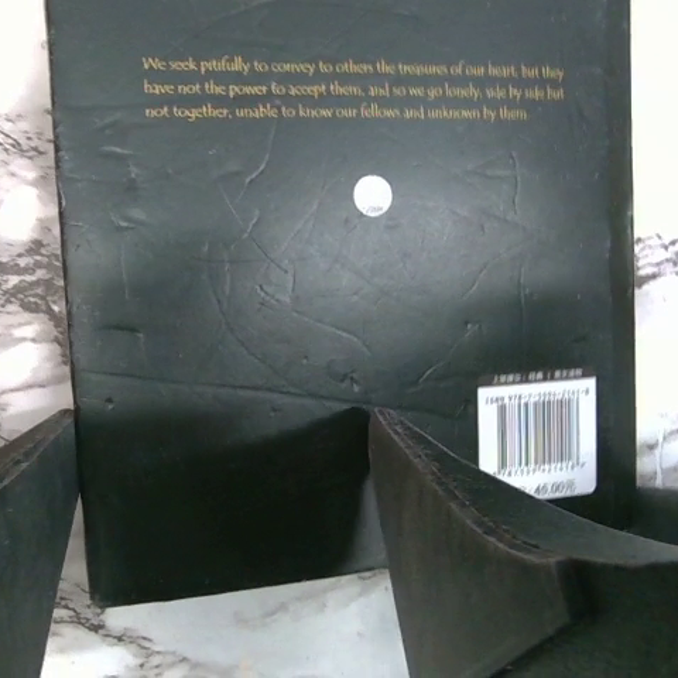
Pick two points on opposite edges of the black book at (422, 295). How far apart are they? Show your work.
True span ≈ 14.9 cm
Edges: (67, 302), (630, 292)
Span in the image = sqrt((630 - 67)^2 + (302 - 292)^2) = 563 px
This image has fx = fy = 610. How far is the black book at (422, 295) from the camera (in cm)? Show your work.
Distance from the camera = focal length * true span / span in the image = 610 * 14.9 / 563 = 16.1 cm
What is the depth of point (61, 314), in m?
0.15
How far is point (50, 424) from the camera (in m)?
0.13
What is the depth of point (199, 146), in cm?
14.2
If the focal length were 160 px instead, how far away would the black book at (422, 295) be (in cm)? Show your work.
Distance from the camera = focal length * true span / span in the image = 160 * 14.9 / 563 = 4.2 cm
